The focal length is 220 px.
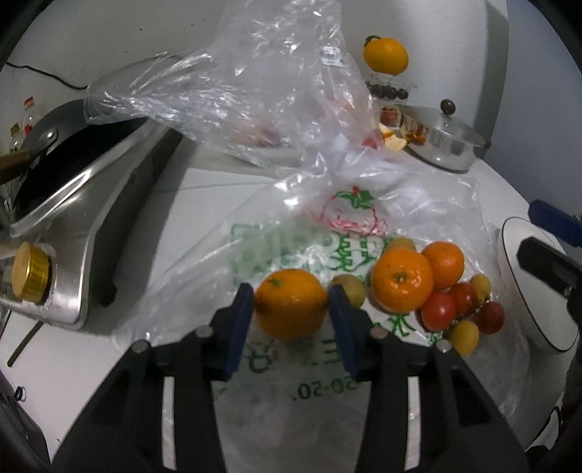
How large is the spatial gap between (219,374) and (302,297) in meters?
0.054

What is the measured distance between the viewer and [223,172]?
27.4cm

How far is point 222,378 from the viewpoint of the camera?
0.203 ft

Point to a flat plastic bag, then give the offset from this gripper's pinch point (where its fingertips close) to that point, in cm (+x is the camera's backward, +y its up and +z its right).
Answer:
(254, 364), offset (1.2, -4.4, -2.1)

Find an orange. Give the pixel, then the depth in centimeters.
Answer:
[288, 309], 10.2 centimeters

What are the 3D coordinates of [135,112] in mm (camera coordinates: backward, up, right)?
(-191, 149, -186)

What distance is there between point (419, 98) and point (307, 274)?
673mm

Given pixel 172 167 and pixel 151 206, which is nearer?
pixel 151 206

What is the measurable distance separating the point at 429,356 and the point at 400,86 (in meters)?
0.496

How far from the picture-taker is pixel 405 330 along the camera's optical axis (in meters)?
0.130

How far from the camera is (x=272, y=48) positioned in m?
0.150

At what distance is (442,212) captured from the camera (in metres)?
0.161

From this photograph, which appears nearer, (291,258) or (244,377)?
(244,377)

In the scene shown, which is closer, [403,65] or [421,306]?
[421,306]

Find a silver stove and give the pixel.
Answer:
(87, 226)

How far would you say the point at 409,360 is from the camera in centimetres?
6.1

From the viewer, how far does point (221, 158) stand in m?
0.304

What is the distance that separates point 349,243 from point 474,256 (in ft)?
0.410

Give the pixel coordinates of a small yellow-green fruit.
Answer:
(351,291)

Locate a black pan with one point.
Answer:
(61, 163)

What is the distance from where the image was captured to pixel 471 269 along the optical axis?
0.489 feet

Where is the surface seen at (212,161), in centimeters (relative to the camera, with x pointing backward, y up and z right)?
(-29.9, 10.7, -11.1)

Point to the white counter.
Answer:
[91, 364]
